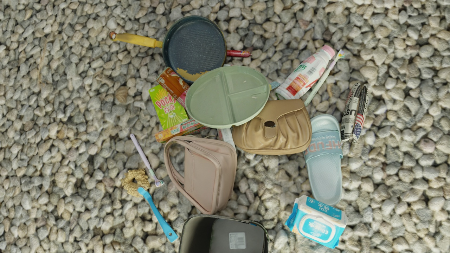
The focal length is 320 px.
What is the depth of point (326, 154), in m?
0.813
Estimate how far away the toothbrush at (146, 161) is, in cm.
97.7
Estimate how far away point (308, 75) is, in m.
0.870
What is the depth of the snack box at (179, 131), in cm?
93.7
